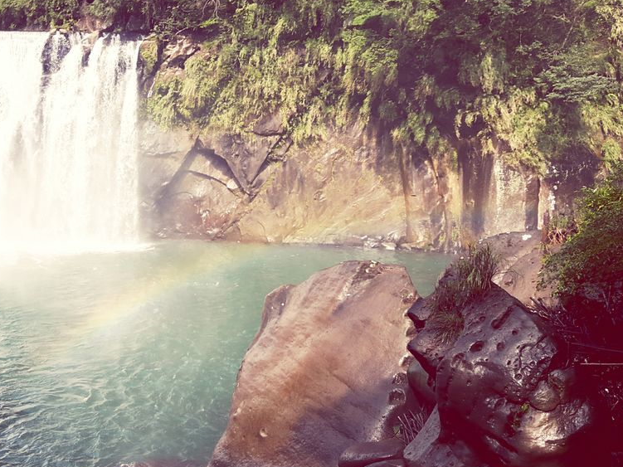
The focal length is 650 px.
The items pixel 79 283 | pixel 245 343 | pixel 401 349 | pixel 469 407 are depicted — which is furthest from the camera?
pixel 79 283

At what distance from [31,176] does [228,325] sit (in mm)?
14258

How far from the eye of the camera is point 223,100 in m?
27.2

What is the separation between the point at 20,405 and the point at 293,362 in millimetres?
6100

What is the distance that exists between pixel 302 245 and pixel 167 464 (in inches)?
646

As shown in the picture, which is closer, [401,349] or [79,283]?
[401,349]

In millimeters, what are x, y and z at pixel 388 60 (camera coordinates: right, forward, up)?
(2816, 24954, 6461)

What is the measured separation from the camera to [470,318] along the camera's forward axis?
26.4ft

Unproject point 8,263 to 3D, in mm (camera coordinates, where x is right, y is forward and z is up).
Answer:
(-11112, 22522, -1092)

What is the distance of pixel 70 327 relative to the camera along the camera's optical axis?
16.7 meters

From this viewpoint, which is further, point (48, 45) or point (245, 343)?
point (48, 45)

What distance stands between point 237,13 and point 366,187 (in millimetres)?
9214

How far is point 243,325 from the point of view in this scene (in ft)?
57.5

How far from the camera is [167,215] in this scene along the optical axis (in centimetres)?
2793

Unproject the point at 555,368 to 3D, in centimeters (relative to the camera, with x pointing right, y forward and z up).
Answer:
(253, 715, -143)

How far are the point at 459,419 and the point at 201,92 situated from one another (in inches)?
873

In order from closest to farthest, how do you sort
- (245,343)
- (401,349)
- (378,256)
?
(401,349)
(245,343)
(378,256)

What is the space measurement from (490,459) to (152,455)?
6296 mm

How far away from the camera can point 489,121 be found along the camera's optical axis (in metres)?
24.3

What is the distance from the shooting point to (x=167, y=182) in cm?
2767

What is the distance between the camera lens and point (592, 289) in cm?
860

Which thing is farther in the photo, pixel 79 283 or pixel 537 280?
pixel 79 283

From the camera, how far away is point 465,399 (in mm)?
7269
